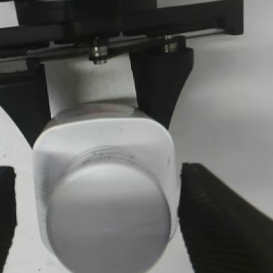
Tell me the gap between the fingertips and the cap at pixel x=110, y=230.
2.1 cm
